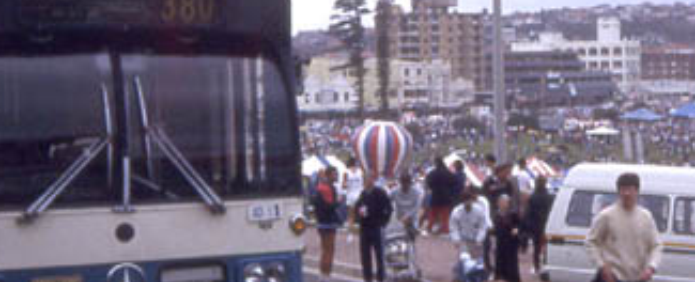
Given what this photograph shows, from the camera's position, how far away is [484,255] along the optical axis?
20.8m

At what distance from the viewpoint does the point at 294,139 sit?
30.8ft

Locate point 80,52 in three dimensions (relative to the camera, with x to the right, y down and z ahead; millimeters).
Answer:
(-1606, -533, 8743)

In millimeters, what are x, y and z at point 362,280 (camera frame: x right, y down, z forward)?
(238, 2222, 22697)

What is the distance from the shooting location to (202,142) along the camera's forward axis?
8.96 meters

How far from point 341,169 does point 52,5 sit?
31.0 m

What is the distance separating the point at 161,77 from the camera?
29.2ft

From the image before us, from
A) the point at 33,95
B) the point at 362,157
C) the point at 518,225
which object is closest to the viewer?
the point at 33,95

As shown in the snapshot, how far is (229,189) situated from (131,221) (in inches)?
27.1

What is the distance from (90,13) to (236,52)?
1.00 metres

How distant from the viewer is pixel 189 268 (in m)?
8.84

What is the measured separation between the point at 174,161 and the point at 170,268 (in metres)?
0.65

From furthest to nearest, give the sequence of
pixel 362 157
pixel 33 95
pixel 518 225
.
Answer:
pixel 362 157 → pixel 518 225 → pixel 33 95

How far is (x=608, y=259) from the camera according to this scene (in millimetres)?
11027

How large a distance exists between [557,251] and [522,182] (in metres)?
8.90

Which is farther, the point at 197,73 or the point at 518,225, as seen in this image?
the point at 518,225

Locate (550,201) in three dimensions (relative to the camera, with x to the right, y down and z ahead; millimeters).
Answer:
(3255, 976, 22806)

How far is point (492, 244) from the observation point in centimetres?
2211

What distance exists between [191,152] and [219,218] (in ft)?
1.46

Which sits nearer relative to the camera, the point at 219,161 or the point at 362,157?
the point at 219,161

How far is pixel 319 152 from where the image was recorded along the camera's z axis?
4816 cm

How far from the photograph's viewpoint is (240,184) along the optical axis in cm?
907

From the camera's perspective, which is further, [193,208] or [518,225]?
[518,225]
